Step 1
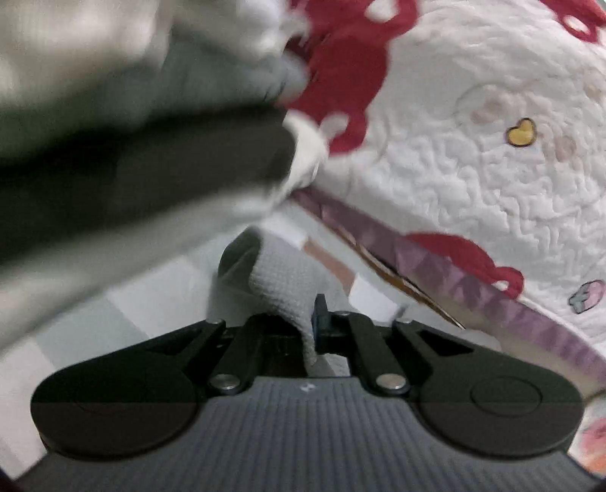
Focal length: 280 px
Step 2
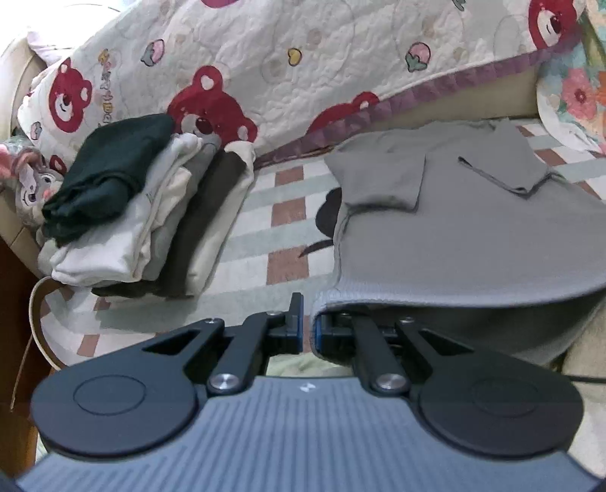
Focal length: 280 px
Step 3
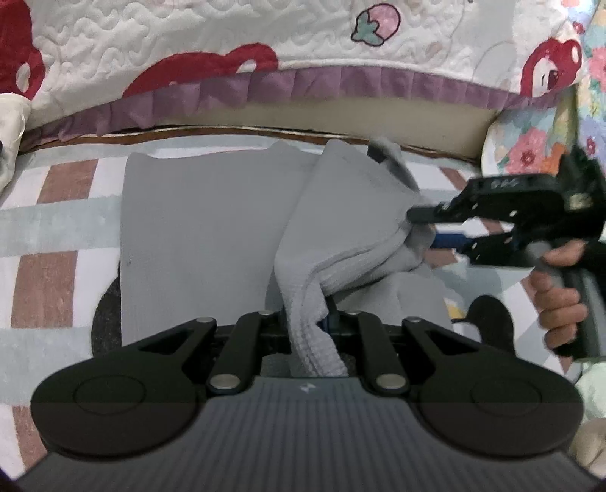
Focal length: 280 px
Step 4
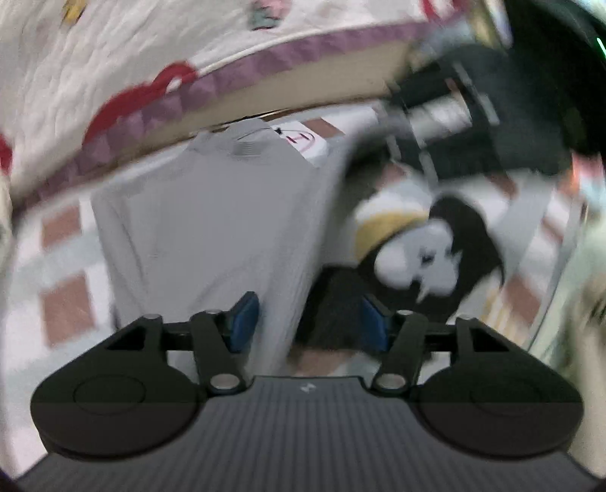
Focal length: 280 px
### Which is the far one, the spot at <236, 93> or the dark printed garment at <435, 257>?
The spot at <236, 93>, by depth.

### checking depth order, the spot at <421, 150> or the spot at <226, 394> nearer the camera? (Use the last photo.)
The spot at <226, 394> is closer.

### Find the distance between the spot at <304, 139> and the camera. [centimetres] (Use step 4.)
Somewhere near 42.4 cm.

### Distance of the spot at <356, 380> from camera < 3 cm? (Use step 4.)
No.

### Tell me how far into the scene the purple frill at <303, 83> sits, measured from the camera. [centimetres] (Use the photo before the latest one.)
It's roughly 33.1 cm from the lens.

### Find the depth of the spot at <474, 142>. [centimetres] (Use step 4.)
The camera is 11.6 cm from the spot at <474, 142>.

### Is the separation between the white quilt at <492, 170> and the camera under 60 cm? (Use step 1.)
Yes.

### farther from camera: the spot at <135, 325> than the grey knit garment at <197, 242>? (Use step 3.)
No.

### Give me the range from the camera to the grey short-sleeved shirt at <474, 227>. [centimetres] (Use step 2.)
Somewhere near 39.2 cm.

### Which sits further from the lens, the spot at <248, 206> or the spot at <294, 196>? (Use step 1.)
The spot at <294, 196> is the farther one.

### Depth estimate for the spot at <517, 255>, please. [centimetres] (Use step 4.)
29.1 cm or so.

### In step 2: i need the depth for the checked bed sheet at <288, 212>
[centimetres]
Approximately 54.4 cm.

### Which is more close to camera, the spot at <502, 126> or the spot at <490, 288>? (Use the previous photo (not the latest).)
Should be the spot at <490, 288>.

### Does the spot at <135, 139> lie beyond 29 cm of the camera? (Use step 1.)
No.

